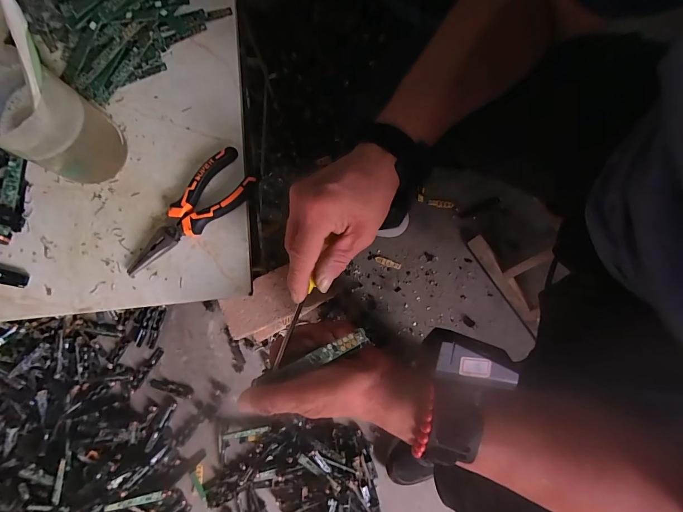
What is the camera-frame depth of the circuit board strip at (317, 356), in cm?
25.6
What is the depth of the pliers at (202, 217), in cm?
33.5
